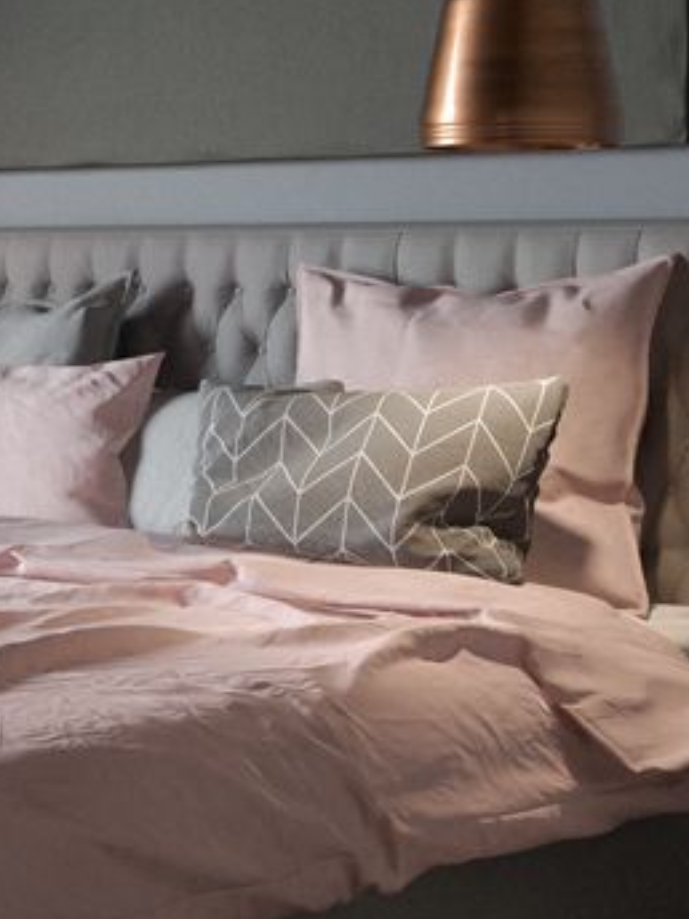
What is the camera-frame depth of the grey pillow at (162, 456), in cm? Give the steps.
Edges: (175, 396), (158, 537)
Real size across the view ≈ 25.5 cm
Size in the image = √((175 - 158)² + (537 - 396)²) = 142 px
Focal length ≈ 2330 px
Distance = focal length · real size / size in the image = 2330 · 25.5 / 142 = 418.4 cm
